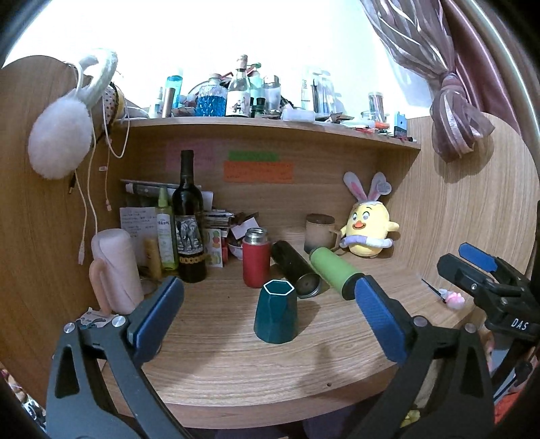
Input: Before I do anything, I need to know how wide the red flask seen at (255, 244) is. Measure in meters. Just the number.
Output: 0.058
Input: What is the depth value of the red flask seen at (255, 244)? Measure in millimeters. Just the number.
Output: 421
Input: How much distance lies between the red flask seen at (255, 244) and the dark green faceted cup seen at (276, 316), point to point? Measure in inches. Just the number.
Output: 6.8
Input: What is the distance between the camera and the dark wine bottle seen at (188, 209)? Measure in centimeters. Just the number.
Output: 40.8
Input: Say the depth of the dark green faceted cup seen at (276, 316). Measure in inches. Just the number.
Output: 11.0
